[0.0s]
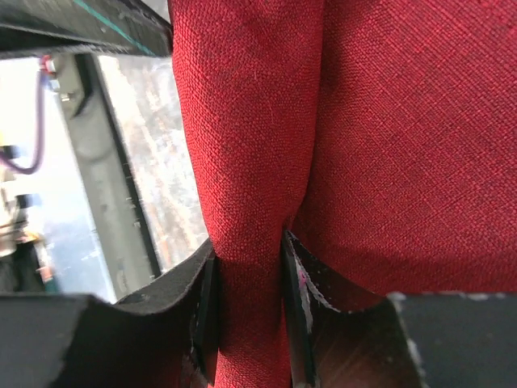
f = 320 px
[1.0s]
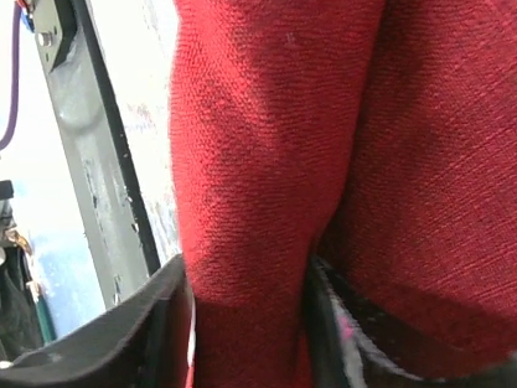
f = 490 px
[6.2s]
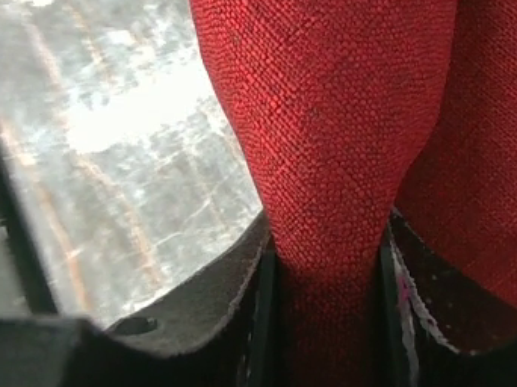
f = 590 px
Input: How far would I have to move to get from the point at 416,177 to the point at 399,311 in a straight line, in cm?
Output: 5.2 cm.
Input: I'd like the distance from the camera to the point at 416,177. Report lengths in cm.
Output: 13.5 cm.
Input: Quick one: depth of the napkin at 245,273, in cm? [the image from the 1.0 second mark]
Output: 10.6 cm.
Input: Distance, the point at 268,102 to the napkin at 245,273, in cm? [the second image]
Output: 3.7 cm.
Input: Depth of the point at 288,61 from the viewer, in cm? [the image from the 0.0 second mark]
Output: 10.2 cm.
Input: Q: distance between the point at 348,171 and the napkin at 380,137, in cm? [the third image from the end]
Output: 1.7 cm.
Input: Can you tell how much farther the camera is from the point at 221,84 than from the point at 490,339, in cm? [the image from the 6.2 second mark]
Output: 4.6 cm.
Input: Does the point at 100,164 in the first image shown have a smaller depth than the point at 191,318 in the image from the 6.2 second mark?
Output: Nope.
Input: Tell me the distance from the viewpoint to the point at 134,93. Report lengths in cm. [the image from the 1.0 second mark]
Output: 25.1 cm.
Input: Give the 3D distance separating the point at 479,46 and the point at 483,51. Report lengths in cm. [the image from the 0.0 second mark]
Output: 0.2 cm.
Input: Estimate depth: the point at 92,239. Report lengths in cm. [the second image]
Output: 37.1 cm.
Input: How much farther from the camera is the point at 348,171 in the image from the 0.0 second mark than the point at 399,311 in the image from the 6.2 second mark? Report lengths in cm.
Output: 3.0 cm.
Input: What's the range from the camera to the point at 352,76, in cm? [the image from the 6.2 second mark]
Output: 10.1 cm.
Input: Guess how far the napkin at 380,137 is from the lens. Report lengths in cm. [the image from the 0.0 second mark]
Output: 11.0 cm.
